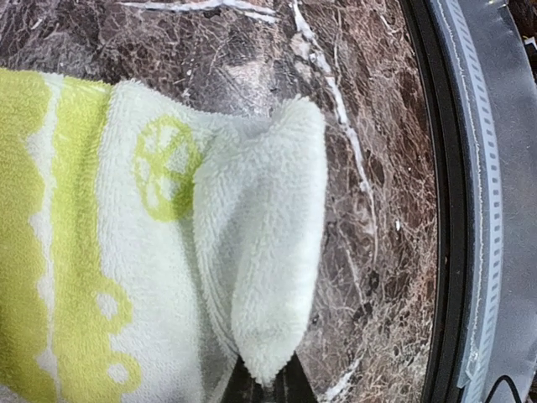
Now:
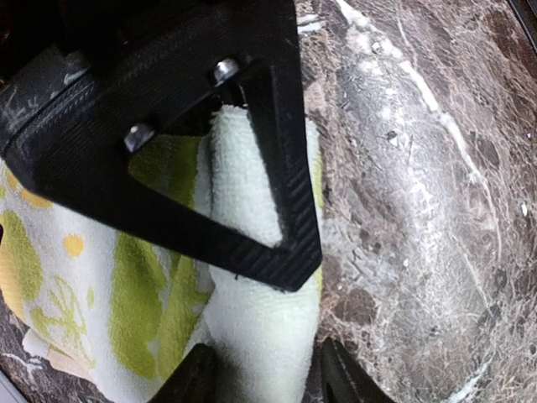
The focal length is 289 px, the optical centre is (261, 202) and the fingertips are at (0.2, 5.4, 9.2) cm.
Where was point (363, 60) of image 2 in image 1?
[299, 61]
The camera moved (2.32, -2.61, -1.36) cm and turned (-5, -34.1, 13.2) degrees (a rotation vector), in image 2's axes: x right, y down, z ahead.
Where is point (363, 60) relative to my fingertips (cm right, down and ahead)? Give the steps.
Match in image 1: (299, 61)
Lens distortion: noticeable, but triangulation still works here
Without the rotation = (299, 61) rotated by (5, 34.1, -13.2) degrees = (468, -49)
Shift in y = -49 − 60 = -109 px
Pixels from centre = -49 − 202 = -251 px
Depth = (focal length × move down − pixels from centre × move ahead) ÷ shift = (289 × (-2.61) − (-251) × (-1.36)) ÷ (-109) = (-754.29 − 341.36) ÷ (-109) = -1095.65 ÷ (-109) = 10.1 cm
Right of the camera ≈ 4.1 cm
Down from the camera ≈ -5.7 cm
From the fingertips = (right, down, depth) − fingertips = (4.1, -5.7, 10.1) − (0.2, 5.4, 9.2) = (3.9, -11.1, 0.9) cm
Would closing now pinch that exact spot? no
